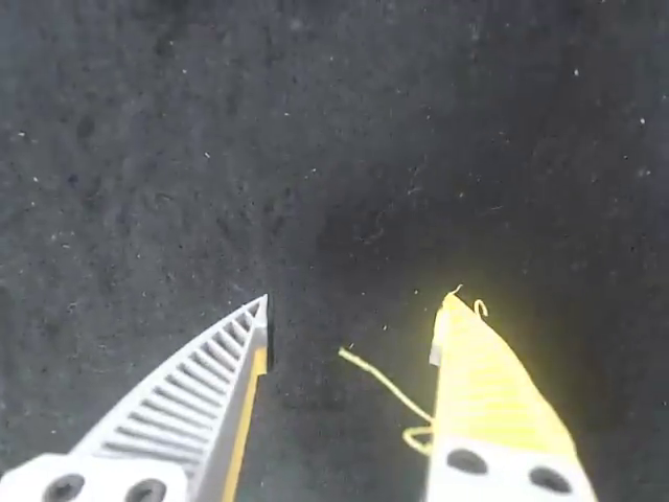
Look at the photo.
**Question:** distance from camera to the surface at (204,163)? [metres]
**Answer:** approximately 0.153 metres

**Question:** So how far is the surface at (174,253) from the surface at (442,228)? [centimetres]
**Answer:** approximately 8.9 centimetres

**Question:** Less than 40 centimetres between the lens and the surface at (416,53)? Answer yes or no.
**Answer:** yes

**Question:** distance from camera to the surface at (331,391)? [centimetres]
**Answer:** approximately 16.3 centimetres

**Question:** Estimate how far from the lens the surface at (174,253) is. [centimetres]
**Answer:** approximately 15.6 centimetres

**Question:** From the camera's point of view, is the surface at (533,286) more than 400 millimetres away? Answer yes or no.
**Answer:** no

